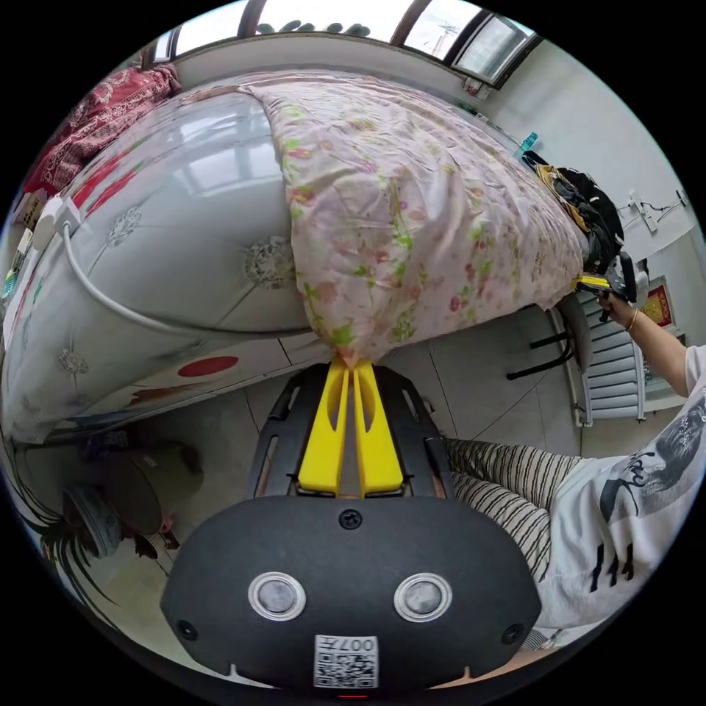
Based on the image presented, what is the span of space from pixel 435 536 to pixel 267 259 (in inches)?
5.68

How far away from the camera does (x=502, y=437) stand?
1011 millimetres

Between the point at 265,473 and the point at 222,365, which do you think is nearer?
the point at 265,473

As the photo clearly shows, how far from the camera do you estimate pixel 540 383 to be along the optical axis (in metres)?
1.17

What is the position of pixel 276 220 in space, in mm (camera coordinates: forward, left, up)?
(93, 43, 75)

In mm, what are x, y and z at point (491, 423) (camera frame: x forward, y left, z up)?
(1008, -784, -367)

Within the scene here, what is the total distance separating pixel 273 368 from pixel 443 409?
83.3 centimetres

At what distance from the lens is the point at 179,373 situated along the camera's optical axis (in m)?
0.22

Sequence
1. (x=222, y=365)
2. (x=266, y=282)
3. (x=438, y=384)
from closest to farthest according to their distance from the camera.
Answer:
(x=266, y=282)
(x=222, y=365)
(x=438, y=384)

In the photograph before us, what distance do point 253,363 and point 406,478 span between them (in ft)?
1.09

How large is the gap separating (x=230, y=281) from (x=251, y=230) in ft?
0.11

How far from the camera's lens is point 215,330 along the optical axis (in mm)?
133

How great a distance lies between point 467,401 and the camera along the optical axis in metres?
0.99

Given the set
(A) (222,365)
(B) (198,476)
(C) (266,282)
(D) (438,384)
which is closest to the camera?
(C) (266,282)

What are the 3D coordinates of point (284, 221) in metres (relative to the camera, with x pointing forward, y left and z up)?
(0.095, 0.039, 0.076)

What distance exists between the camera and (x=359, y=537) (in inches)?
1.64

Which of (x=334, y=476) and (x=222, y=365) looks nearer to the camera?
(x=334, y=476)

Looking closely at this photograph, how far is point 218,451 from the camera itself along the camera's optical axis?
0.67m

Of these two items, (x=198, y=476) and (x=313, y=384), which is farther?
(x=198, y=476)

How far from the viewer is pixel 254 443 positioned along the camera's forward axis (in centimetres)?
70.8

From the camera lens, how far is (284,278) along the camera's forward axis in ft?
0.39

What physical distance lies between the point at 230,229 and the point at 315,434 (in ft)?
0.36

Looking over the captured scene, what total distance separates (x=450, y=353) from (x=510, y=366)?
513mm
